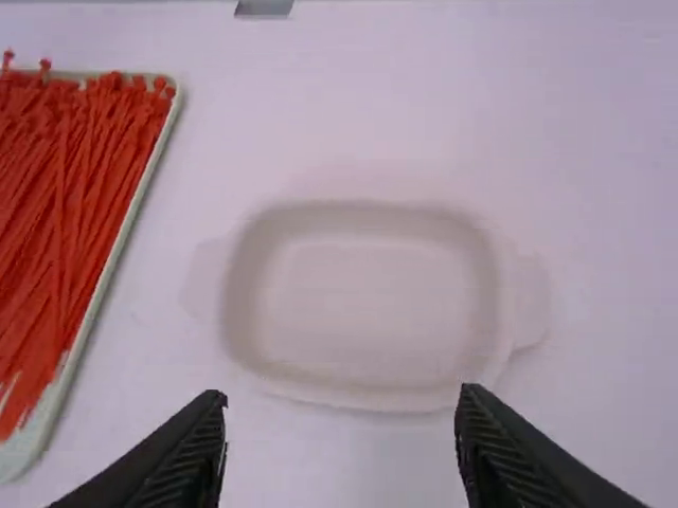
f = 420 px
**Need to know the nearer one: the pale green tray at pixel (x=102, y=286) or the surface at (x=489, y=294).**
The surface at (x=489, y=294)

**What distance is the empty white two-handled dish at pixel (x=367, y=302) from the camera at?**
30.6 cm

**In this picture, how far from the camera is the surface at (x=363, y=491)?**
25.8 cm

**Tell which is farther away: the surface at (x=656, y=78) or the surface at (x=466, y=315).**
The surface at (x=656, y=78)

